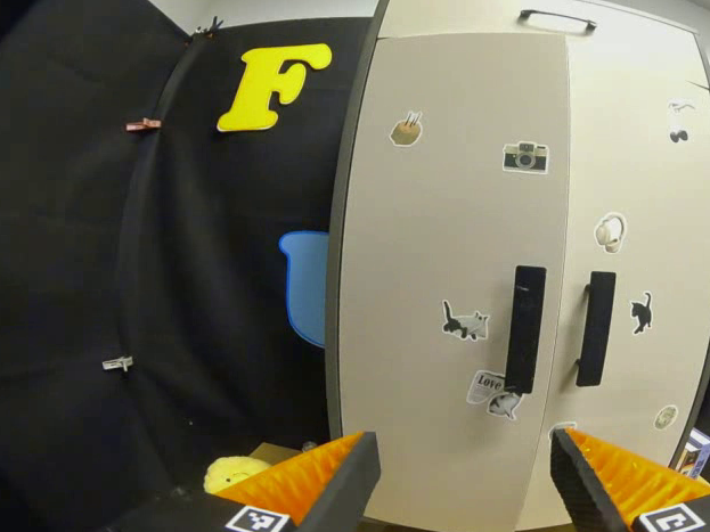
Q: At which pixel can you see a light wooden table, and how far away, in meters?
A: I don't see a light wooden table.
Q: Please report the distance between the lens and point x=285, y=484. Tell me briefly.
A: About 0.103 meters from the camera.
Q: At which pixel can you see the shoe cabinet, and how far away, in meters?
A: x=478, y=6, 0.393 meters
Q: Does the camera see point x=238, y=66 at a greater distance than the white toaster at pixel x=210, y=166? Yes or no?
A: This image doesn't seem to have a white toaster in it.
